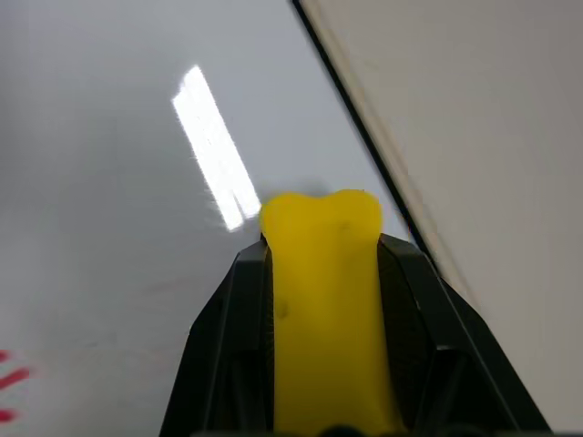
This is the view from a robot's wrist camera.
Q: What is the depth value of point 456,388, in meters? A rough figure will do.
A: 0.06 meters
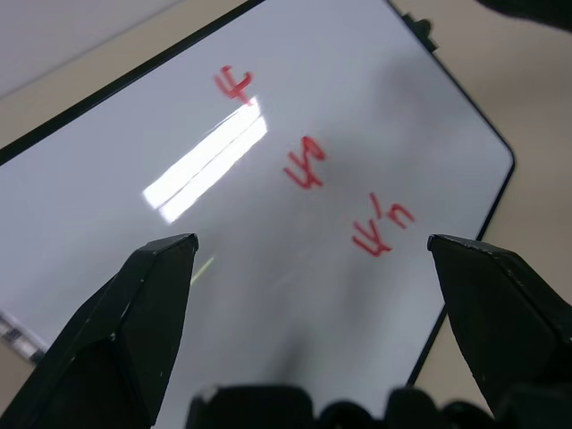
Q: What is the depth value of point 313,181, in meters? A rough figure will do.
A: 0.17 meters
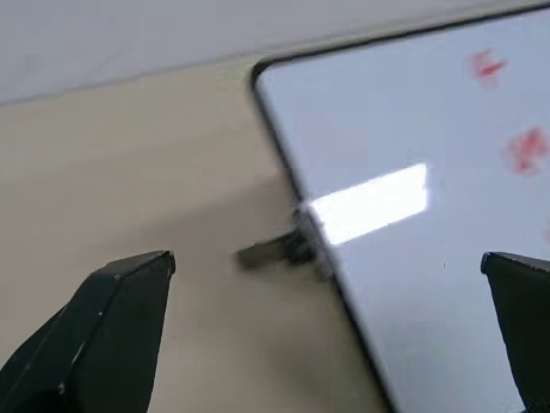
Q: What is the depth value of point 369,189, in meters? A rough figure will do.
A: 0.22 meters
